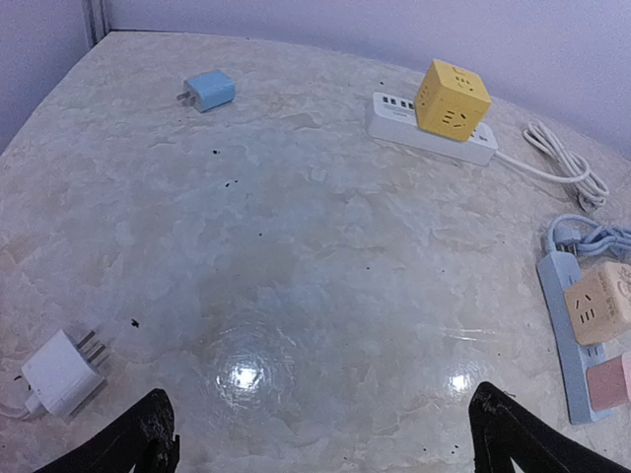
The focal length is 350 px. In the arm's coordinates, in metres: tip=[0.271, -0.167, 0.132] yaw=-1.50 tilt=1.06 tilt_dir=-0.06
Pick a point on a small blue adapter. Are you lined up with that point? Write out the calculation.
Small blue adapter: pixel (209, 91)
Going straight down, the gripper lands at: (277, 428)
Gap right in the picture ~ -0.087 m
Gap up in the picture ~ 0.300 m
Picture right, in the arm's axes = (cos(yaw), sin(yaw)) = (cos(-1.50), sin(-1.50)) = (0.071, -0.997)
Picture up, in the arm's axes = (-sin(yaw), cos(yaw)) = (0.997, 0.071)
Move = gap right * picture right + gap up * picture up = -0.087 * (0.071, -0.997) + 0.300 * (0.997, 0.071) = (0.293, 0.108) m
Goal = tip + move = (0.271, -0.167) + (0.293, 0.108) = (0.564, -0.059) m
Length of the move = sqrt(0.293**2 + 0.108**2) = 0.312 m
Lined up (within 0.02 m)? 0.312 >= 0.02, so no
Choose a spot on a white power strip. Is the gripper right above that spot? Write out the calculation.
White power strip: pixel (390, 113)
Going straight down, the gripper lands at: (277, 428)
Gap right in the picture ~ 0.105 m
Gap up in the picture ~ 0.293 m
Picture right, in the arm's axes = (cos(yaw), sin(yaw)) = (cos(-1.50), sin(-1.50)) = (0.071, -0.997)
Picture up, in the arm's axes = (-sin(yaw), cos(yaw)) = (0.997, 0.071)
Move = gap right * picture right + gap up * picture up = 0.105 * (0.071, -0.997) + 0.293 * (0.997, 0.071) = (0.300, -0.084) m
Goal = tip + move = (0.271, -0.167) + (0.300, -0.084) = (0.571, -0.251) m
Length of the move = sqrt(0.300**2 + (-0.084)**2) = 0.312 m
Lined up (within 0.02 m)? 0.312 >= 0.02, so no
